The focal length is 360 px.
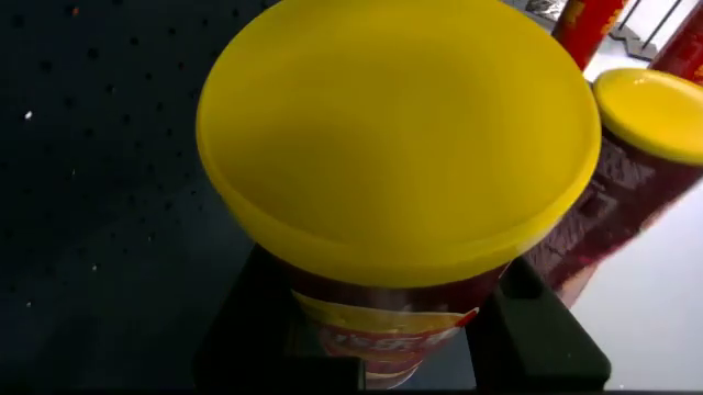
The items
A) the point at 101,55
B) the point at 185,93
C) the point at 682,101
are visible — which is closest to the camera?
the point at 682,101

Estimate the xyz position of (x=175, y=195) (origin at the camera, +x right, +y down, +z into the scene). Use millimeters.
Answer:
(-172, -6, 353)

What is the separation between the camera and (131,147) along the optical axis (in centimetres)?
29.9

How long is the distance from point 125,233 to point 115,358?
10.8 centimetres

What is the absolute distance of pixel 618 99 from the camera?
18.3cm

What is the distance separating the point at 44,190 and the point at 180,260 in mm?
123

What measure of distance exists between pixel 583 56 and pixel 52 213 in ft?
2.01

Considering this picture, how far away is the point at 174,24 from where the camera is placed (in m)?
0.27

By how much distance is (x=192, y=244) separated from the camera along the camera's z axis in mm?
363

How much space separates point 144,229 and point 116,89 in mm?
137

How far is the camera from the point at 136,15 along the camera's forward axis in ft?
0.83

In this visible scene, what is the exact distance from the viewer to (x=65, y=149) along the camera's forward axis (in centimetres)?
26.4

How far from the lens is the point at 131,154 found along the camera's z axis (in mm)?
302

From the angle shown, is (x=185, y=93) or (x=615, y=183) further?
(x=185, y=93)

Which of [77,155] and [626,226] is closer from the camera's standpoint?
[626,226]

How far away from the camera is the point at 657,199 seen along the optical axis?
7.62 inches

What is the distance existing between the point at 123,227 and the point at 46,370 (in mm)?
121

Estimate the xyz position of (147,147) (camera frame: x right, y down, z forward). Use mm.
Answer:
(-175, -47, 310)

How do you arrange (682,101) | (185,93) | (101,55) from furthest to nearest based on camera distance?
(185,93)
(101,55)
(682,101)

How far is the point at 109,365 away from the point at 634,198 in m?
0.38

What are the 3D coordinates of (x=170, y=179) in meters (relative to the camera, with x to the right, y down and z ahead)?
(-0.171, -0.021, 0.342)

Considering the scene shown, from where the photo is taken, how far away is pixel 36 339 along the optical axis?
0.954 ft

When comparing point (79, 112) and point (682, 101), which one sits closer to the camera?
point (682, 101)
